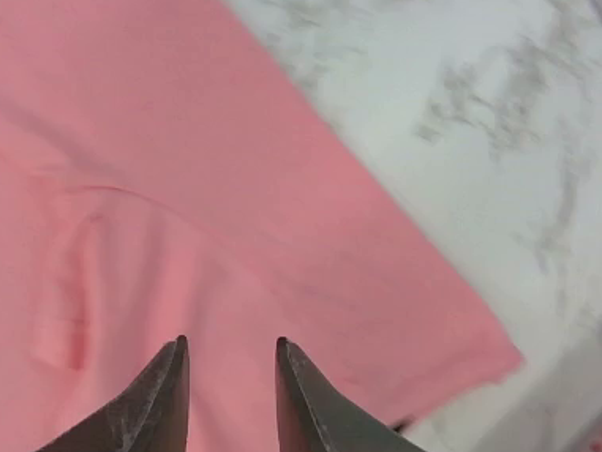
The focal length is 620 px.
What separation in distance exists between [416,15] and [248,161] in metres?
0.124

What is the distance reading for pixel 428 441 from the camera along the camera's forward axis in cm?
35.5

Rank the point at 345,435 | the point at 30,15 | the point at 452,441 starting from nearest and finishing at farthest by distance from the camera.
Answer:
the point at 345,435, the point at 30,15, the point at 452,441

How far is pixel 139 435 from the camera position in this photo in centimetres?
8.7

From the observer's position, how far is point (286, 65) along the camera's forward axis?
0.323m

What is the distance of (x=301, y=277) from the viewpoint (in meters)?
0.326

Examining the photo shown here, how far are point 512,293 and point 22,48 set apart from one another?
29.4 cm

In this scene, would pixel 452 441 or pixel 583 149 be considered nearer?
pixel 452 441

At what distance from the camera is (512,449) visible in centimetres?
37.5

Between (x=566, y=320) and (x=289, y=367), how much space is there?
308 millimetres

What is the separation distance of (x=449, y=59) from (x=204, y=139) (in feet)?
0.477

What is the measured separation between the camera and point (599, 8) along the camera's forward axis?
0.388m

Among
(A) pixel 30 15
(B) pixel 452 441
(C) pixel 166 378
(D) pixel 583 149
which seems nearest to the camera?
(C) pixel 166 378

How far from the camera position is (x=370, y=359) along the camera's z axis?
0.341 meters

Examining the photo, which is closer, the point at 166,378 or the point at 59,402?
the point at 166,378

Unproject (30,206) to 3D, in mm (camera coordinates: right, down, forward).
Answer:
(-126, -9, 279)

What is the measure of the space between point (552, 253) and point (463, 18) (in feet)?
0.478

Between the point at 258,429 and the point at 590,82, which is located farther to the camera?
the point at 590,82

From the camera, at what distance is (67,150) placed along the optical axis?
285 mm

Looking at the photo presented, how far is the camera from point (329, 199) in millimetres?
331

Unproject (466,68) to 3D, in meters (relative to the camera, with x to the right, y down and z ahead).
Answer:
(0.091, -0.086, 0.360)

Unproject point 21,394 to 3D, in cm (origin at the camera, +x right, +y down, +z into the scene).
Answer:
(-13.3, 8.0, 27.8)

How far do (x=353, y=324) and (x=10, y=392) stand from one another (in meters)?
0.178
